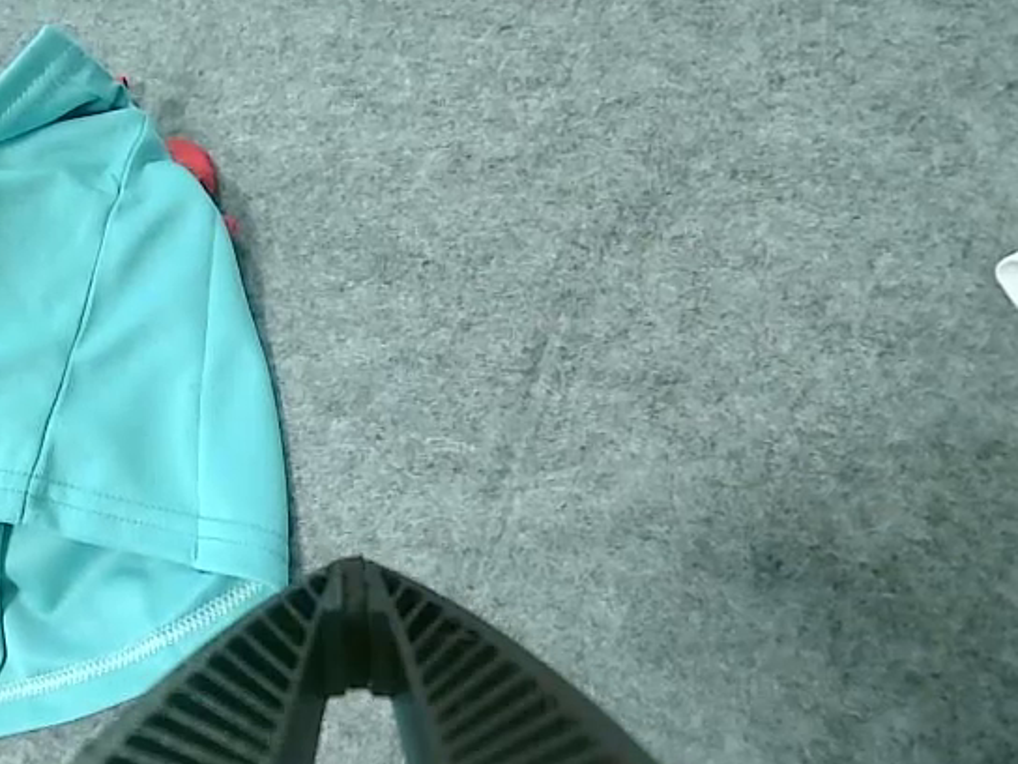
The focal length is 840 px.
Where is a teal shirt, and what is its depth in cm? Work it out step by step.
Position in the image: (29, 379)
Edges: (30, 41), (62, 722)
Size in the image = √((62 − 30)² + (722 − 41)²) = 682 px
Physical size ≈ 23.6 cm
Depth = focal length × physical size ÷ size in the image = 840 × 23.6 ÷ 682 = 29.1 cm
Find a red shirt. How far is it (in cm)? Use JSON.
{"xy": [195, 165], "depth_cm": 33.4}
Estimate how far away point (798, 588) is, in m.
0.247
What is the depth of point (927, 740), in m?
0.228
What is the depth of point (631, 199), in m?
0.294
